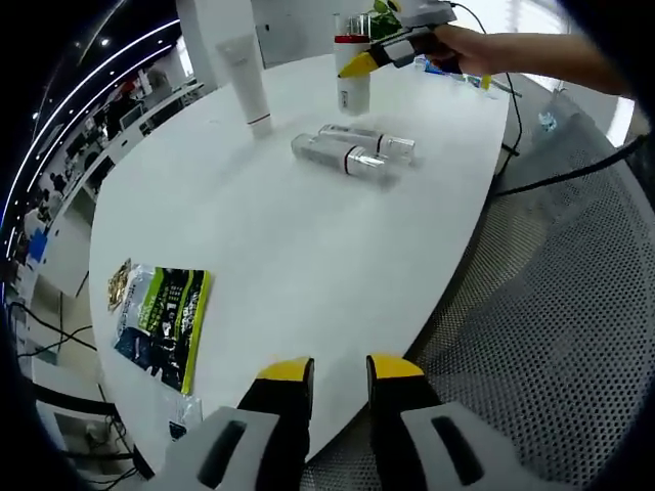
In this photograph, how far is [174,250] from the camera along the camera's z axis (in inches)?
7.80

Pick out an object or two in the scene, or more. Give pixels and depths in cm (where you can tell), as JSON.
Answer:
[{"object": "white worktop", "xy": [276, 256], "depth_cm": 18.3}, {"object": "white tube", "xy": [249, 87], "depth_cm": 22.1}, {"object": "dark cable", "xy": [559, 179]}]

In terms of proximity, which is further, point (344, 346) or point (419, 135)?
point (419, 135)

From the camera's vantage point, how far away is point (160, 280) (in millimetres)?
177

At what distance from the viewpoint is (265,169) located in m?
0.249

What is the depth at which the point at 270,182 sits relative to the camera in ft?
0.766

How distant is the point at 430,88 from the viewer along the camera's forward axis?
0.430m

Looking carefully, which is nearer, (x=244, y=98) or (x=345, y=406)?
(x=345, y=406)

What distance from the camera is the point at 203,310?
0.161 metres

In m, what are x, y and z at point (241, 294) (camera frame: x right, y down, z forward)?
(-0.081, 0.030, 0.167)

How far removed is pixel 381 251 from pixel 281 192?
12.5 centimetres

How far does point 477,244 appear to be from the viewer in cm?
18.3

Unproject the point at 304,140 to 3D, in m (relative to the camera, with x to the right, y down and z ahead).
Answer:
(-0.040, -0.144, 0.234)

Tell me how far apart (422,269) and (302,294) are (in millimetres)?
98

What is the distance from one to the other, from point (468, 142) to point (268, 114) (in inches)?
12.82

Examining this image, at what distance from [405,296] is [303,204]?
0.431 feet

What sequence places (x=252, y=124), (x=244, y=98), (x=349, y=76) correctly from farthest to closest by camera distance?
(x=252, y=124) → (x=244, y=98) → (x=349, y=76)

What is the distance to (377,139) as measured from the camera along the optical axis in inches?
8.54
